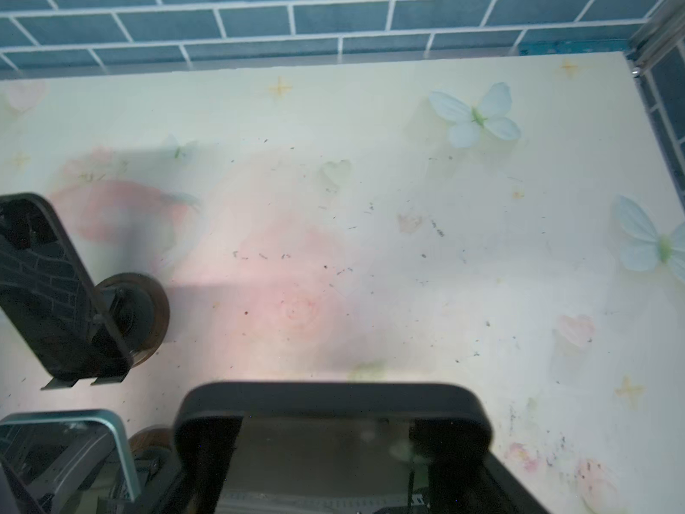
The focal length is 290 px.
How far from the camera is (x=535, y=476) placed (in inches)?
10.59

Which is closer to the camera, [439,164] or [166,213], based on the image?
[166,213]

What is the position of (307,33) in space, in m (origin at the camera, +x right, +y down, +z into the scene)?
(-0.049, -0.279, 0.396)

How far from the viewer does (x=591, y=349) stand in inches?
12.01

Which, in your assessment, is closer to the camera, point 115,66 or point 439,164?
point 439,164

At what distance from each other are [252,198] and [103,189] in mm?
180

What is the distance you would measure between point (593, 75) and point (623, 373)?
0.353 metres

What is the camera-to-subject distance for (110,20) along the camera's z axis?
0.359m

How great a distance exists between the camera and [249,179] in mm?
342

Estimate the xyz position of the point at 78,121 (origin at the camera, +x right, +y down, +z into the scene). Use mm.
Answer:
(-340, -163, 357)

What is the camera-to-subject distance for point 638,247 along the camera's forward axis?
34.1 centimetres

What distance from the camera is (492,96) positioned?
394 millimetres

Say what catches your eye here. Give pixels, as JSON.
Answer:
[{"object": "phone", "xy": [331, 444]}]

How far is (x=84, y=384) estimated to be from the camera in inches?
10.55

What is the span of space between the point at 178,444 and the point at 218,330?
25.1 centimetres

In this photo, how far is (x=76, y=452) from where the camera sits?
0.495ft

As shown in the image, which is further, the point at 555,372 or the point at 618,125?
the point at 618,125

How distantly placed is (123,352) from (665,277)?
541 millimetres
